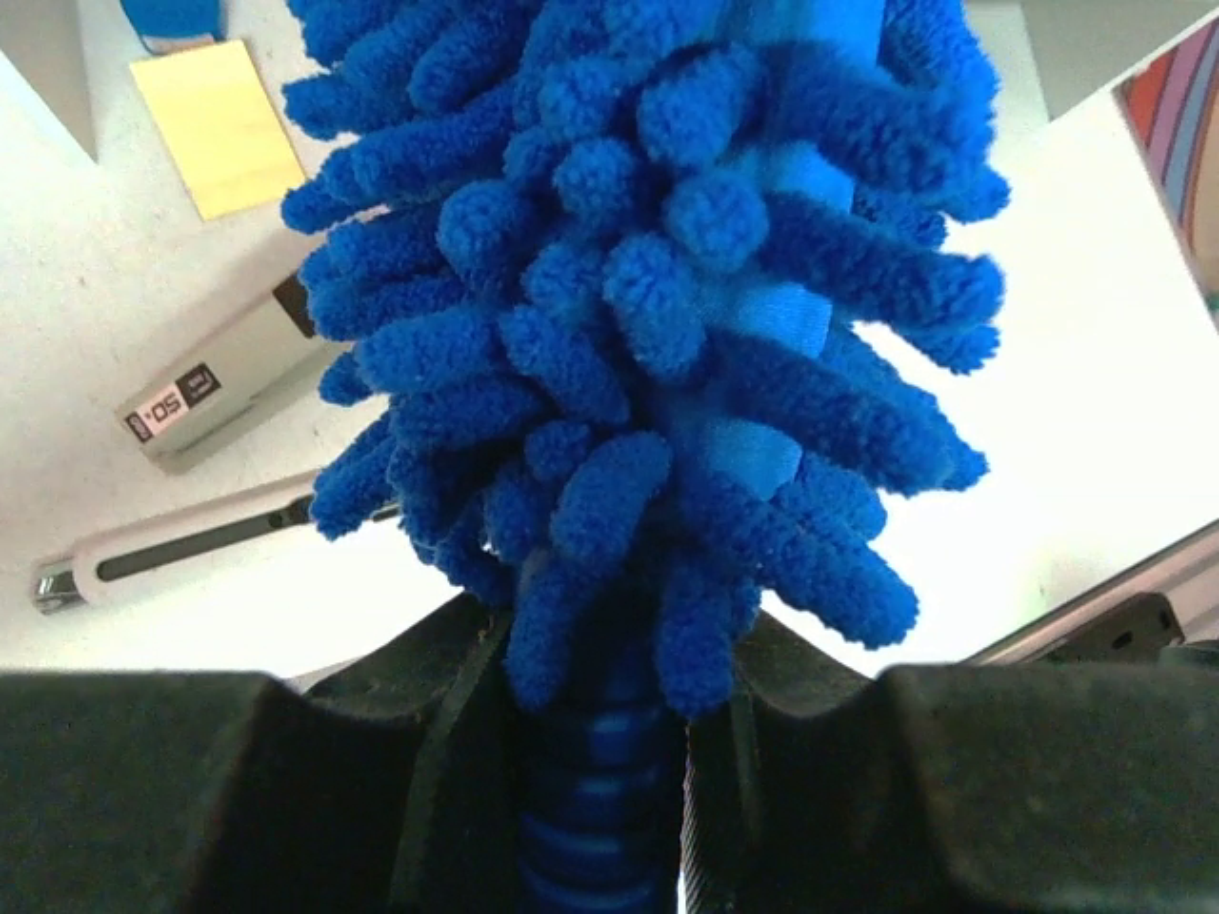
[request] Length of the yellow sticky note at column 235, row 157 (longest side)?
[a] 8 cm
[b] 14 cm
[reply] a
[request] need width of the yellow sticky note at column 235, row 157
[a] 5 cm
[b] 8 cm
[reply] a
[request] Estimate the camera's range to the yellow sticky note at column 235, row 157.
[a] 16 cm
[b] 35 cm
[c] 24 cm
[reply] b
